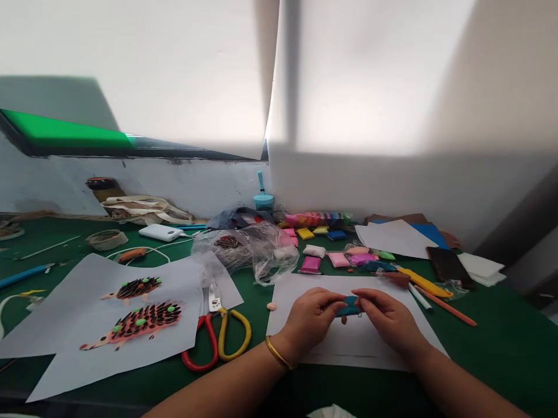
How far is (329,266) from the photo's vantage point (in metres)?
0.516

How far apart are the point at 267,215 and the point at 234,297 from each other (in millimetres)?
329

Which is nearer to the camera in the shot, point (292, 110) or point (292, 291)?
point (292, 291)

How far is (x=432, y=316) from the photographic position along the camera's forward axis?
35.0 centimetres

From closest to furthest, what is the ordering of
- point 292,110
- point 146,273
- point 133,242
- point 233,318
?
point 233,318 < point 146,273 < point 292,110 < point 133,242

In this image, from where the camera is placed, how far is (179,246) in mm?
683

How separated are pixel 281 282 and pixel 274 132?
0.578 meters

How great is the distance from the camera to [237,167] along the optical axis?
2.291 ft

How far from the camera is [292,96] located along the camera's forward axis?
530 mm

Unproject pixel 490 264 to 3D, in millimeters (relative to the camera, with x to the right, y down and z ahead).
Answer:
(585, 205, 455)

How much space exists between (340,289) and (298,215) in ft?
1.134

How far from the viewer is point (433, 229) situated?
642 mm

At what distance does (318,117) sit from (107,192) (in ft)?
2.906

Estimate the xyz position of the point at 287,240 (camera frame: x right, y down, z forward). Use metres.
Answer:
(0.029, 0.130, 0.570)

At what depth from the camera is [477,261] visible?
47.5cm

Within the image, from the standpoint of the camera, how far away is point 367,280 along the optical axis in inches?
17.88

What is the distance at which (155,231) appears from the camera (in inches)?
28.14

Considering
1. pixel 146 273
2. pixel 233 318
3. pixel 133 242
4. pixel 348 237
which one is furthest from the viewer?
pixel 133 242

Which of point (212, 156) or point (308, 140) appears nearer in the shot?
point (308, 140)

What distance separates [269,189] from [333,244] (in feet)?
1.186

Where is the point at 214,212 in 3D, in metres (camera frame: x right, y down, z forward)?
(-0.283, 0.021, 0.854)

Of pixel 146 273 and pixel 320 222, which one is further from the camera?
pixel 320 222

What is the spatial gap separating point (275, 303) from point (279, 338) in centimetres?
12.4
